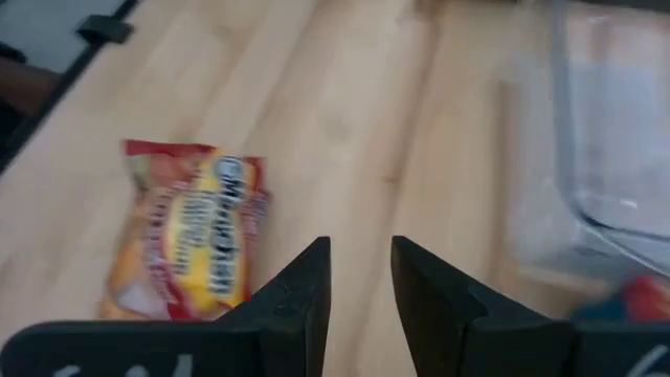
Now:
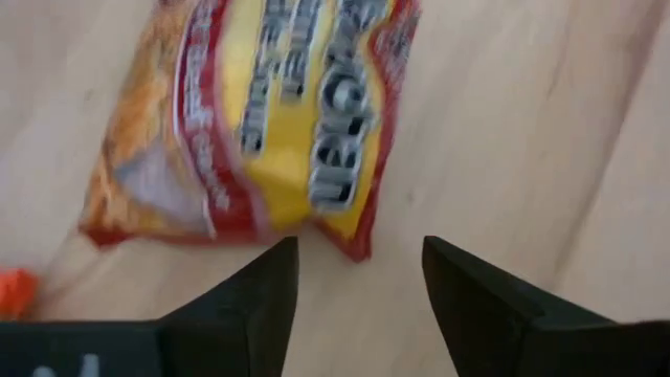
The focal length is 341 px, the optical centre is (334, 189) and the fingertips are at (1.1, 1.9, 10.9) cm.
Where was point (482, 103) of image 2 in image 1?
[314, 224]
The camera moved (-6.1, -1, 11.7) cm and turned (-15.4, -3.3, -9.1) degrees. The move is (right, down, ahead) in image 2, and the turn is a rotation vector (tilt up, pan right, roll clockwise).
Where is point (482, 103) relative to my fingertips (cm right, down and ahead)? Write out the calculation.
In image 1: (314, 224)
Lens distortion: small
Corrected for the turn = (314, 224) rotated by (15.4, 3.3, 9.1) degrees = (336, 130)
Disparity in x = 336 - 482 = -146 px
Pixels from centre = 336 - 334 = 2 px
Depth = (focal length * move right - pixels from centre * move ahead) / disparity = (341 * (-6.1) - 2 * 11.7) / (-146) = (-2080.1 - 23.4) / (-146) = -2103.5 / (-146) = 14.4 cm
Right of the camera = (x - centre x) * depth / focal length = (482 - 334) * 14.4 / 341 = 6.2 cm
Down from the camera = (y - centre y) * depth / focal length = (103 - 189) * 14.4 / 341 = -3.6 cm
From the fingertips = (right, down, depth) - fingertips = (6.2, -3.6, 14.4) - (1.1, 1.9, 10.9) = (5.1, -5.5, 3.5) cm
Between the fingers? no
